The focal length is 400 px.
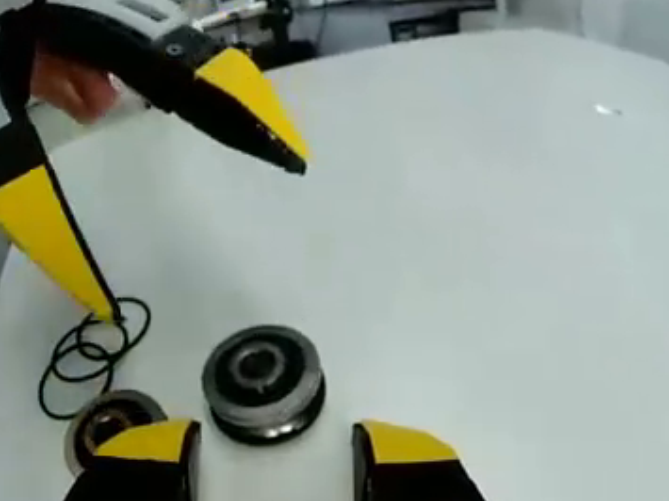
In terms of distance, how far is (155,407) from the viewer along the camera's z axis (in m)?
0.119

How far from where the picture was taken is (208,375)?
0.129 meters

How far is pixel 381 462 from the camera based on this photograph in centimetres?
8.4

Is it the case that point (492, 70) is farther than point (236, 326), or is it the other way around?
point (492, 70)

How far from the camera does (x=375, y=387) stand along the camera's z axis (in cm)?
14.2

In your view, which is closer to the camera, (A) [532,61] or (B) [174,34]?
(B) [174,34]

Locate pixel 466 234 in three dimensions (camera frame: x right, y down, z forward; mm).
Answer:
(72, -8, 209)

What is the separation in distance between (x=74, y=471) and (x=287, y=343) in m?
0.088

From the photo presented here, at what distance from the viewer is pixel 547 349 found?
0.470ft

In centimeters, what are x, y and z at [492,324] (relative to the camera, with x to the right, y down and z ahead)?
(6.8, 3.2, 15.8)

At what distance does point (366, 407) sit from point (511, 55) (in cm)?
64.7

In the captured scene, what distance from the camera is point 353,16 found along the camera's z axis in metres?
2.004

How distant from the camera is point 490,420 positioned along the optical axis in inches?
4.88

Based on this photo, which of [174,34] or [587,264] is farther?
[587,264]

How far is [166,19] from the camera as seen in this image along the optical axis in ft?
0.389

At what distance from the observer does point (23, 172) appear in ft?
0.306

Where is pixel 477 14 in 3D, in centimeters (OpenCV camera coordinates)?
(86.3, -130.7, 186.8)

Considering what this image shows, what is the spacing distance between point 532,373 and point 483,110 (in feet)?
0.978

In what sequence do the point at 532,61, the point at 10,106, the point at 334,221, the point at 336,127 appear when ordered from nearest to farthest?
1. the point at 10,106
2. the point at 334,221
3. the point at 336,127
4. the point at 532,61

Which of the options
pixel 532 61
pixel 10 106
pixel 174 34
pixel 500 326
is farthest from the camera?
pixel 532 61

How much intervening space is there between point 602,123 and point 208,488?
0.426 m

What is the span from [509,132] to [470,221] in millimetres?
147

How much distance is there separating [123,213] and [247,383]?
212mm
